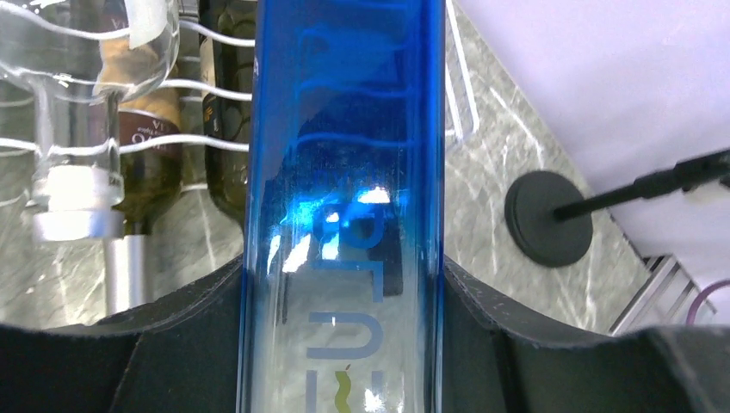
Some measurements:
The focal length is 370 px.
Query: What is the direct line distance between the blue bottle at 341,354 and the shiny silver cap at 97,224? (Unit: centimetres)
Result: 13.0 cm
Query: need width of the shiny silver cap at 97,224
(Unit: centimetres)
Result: 1.3 cm
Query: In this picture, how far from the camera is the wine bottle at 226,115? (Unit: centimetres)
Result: 27.1 cm
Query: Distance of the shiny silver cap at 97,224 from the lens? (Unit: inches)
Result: 6.3 in
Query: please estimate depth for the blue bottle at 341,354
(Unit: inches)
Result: 3.9 in
